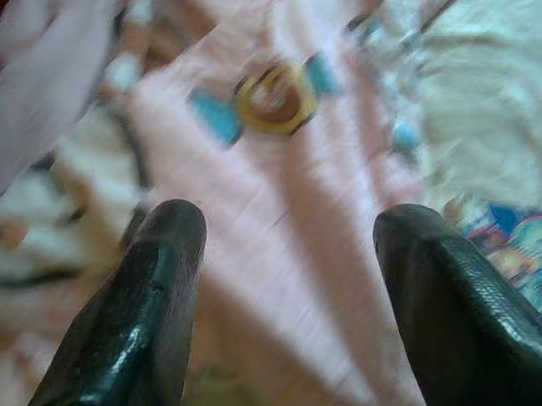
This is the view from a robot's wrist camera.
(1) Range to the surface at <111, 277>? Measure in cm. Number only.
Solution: 6.7
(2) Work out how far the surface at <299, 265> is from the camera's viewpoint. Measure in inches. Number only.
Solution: 11.1
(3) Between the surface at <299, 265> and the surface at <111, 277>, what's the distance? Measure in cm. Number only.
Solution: 22.4
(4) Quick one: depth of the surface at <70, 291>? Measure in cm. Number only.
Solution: 25.0
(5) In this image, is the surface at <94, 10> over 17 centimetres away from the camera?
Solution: Yes.
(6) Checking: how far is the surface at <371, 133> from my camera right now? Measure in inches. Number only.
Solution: 13.8
